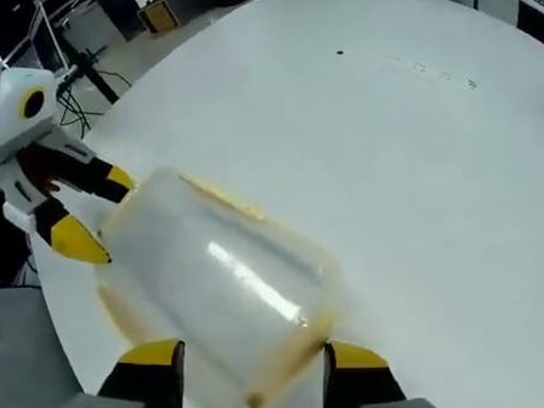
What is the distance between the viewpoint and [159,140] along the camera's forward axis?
1.155ft

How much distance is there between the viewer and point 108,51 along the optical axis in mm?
3717

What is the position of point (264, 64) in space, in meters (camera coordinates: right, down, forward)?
(-0.009, -0.231, 0.380)

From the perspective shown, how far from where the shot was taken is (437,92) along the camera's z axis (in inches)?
10.01

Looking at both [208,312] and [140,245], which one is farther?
[140,245]

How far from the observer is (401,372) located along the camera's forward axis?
0.446 ft

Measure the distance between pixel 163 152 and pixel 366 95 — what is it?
27.9cm

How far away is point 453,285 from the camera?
15.4 cm

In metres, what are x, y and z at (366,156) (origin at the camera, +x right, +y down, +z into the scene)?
(0.092, -0.047, 0.235)

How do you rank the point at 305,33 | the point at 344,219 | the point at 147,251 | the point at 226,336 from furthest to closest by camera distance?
1. the point at 305,33
2. the point at 147,251
3. the point at 344,219
4. the point at 226,336

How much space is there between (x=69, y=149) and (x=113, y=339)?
0.20 m

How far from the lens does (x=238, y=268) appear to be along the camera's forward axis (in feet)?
0.69

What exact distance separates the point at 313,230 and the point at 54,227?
20.3 centimetres

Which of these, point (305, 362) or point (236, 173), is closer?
point (305, 362)

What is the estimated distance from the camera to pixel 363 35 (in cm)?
36.6

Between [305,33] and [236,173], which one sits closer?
[236,173]

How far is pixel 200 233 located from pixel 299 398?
17.3cm

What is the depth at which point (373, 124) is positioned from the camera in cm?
25.3

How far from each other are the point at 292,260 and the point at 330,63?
0.30m

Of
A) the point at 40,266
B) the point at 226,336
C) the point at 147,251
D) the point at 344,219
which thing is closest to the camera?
the point at 226,336

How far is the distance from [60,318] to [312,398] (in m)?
0.34

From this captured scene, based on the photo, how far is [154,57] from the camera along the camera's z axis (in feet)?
8.67

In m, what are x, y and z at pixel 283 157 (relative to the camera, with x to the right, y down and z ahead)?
(0.012, -0.048, 0.262)
